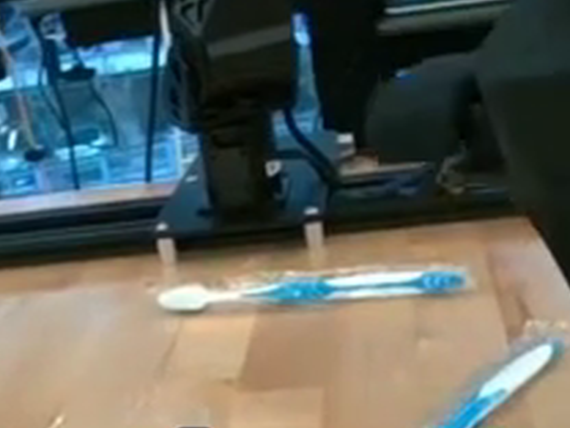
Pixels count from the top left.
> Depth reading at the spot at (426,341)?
477 mm.
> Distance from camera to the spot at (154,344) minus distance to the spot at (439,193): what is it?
-115 mm.
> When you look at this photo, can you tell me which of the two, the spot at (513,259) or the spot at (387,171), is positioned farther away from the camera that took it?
The spot at (387,171).
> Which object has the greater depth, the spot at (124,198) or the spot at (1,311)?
The spot at (124,198).
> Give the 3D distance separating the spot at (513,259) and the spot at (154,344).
229 mm.
